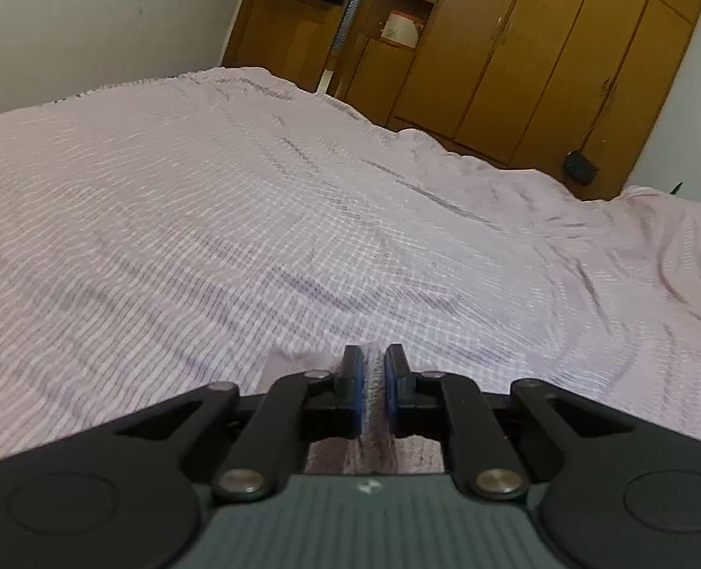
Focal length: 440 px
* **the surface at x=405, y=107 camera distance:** 8.7 feet.
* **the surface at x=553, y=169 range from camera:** 8.9 feet.
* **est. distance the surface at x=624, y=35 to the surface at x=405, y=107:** 5.7 feet.
